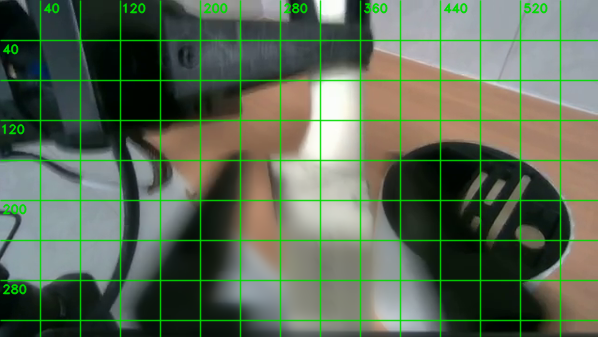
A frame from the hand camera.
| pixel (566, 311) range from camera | 0.377 metres. |
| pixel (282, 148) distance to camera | 0.636 metres. |
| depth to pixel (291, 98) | 0.761 metres. |
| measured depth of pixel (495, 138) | 0.582 metres. |
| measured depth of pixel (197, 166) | 0.641 metres. |
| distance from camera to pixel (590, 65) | 0.525 metres. |
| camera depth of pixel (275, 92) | 0.782 metres. |
